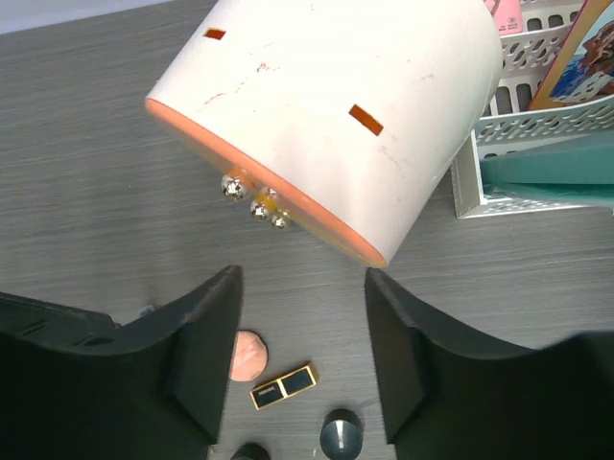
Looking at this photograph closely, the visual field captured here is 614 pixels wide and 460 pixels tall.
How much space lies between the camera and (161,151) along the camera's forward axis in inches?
19.79

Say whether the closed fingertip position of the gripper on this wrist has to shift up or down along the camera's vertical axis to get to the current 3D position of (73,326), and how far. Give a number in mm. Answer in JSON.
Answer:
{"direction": "down", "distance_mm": 39}

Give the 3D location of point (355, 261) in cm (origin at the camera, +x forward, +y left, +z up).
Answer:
(44.5, -5.6, -3.7)

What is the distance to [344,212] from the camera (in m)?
0.22

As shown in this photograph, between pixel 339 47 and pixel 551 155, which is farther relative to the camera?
pixel 551 155

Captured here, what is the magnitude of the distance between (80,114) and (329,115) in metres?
0.47

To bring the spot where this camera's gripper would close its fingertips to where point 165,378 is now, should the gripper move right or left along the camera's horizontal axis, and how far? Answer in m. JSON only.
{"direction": "left", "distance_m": 0.026}

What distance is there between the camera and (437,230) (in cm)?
43.6

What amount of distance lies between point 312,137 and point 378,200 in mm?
55

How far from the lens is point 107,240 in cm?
49.8

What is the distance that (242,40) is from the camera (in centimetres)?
22.5

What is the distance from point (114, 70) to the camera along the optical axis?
0.53 m

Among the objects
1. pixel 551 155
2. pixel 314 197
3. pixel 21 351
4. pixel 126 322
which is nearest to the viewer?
pixel 21 351

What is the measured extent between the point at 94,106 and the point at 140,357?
573 millimetres

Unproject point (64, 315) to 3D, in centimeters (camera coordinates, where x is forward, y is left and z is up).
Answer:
(21.8, 14.3, -5.0)

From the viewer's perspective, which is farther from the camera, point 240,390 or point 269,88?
point 240,390

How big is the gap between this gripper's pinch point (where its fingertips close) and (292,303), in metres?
0.31

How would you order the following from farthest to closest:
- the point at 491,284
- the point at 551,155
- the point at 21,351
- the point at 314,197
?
the point at 491,284 → the point at 551,155 → the point at 314,197 → the point at 21,351

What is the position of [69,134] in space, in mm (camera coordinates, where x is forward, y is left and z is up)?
(528, 339, 135)

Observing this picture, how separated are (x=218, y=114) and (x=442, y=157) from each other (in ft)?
0.52

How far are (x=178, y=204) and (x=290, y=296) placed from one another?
0.620 feet

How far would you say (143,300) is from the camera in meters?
0.48

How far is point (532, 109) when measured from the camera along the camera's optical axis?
16.28 inches

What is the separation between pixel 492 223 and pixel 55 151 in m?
0.59

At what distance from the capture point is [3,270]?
51.7 cm

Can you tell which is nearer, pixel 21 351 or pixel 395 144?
pixel 21 351

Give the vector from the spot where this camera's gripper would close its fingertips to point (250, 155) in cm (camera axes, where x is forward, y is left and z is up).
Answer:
(6.9, 3.1, 6.1)
